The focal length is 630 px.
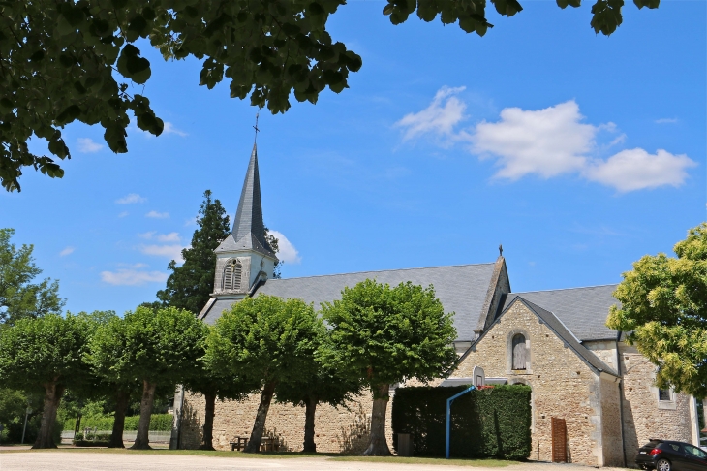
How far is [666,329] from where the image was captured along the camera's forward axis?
21422mm

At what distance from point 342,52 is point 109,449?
27141 millimetres

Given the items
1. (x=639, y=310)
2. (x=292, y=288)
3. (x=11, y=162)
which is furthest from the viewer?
(x=292, y=288)

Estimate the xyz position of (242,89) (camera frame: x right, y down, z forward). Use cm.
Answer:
(-85, -112, 484)

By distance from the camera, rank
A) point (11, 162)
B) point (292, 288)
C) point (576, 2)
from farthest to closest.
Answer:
1. point (292, 288)
2. point (11, 162)
3. point (576, 2)

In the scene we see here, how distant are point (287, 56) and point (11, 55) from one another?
2.73 m

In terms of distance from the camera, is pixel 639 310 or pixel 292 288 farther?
pixel 292 288

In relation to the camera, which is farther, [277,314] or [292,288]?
[292,288]

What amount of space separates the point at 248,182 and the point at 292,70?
143ft

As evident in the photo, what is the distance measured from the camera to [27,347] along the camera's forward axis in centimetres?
3098

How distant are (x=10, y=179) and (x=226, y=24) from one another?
343 centimetres

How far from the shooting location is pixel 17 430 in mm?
38281

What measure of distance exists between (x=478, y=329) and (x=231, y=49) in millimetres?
29470

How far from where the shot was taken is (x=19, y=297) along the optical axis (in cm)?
4219

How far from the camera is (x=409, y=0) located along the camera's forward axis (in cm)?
398

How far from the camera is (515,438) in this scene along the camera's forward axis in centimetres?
2414

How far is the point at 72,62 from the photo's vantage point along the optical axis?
436cm

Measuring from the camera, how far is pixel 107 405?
5591cm

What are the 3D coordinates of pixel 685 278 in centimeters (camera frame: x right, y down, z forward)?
(1136, 148, 2153)

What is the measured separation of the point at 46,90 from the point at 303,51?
233 centimetres

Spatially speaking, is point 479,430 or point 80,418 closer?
point 479,430

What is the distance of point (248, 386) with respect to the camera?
32.0 meters

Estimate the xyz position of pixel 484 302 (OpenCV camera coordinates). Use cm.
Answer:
(703, 360, 3366)
